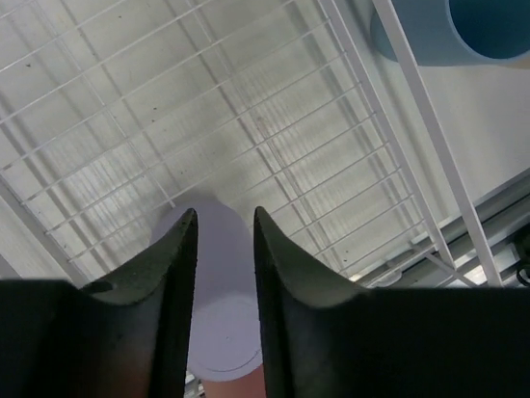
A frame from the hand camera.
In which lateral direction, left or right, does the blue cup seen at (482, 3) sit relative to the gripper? right
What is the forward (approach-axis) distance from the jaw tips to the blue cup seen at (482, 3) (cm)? 17.1 cm
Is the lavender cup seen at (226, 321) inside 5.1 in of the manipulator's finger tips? yes
